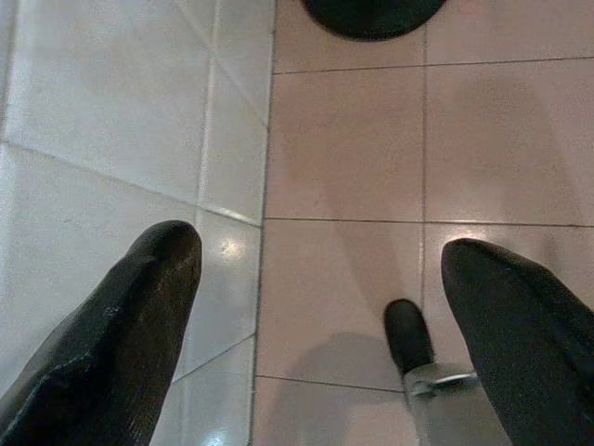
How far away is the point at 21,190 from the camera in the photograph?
0.21 m

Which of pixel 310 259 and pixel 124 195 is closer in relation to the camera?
pixel 124 195

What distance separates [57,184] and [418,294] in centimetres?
55.4

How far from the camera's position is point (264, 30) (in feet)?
2.15

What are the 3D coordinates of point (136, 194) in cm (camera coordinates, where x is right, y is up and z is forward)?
(-13.4, 2.3, 31.1)

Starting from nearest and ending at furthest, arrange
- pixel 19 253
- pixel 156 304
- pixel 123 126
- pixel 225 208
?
pixel 156 304, pixel 19 253, pixel 123 126, pixel 225 208

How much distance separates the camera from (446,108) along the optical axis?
0.67 metres

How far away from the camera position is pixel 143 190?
32.0cm

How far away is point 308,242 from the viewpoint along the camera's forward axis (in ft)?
2.24

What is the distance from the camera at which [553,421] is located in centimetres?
6.7

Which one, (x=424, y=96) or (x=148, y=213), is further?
(x=424, y=96)

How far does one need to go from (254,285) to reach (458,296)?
576 millimetres

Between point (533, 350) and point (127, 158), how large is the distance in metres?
0.29

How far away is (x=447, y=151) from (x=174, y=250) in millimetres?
650

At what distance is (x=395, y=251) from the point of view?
0.65 m

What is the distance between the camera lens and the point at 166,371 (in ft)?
0.26

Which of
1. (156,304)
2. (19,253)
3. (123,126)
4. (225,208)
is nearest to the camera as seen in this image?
(156,304)

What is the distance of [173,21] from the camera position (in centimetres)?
35.8

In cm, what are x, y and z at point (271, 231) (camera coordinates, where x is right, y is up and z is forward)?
(-5.3, -1.7, 69.6)

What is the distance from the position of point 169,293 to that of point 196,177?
1.196ft

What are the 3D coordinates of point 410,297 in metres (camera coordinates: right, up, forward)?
(0.186, -0.127, 0.643)

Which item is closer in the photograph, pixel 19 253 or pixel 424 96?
pixel 19 253

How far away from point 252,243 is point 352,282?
7.26 inches
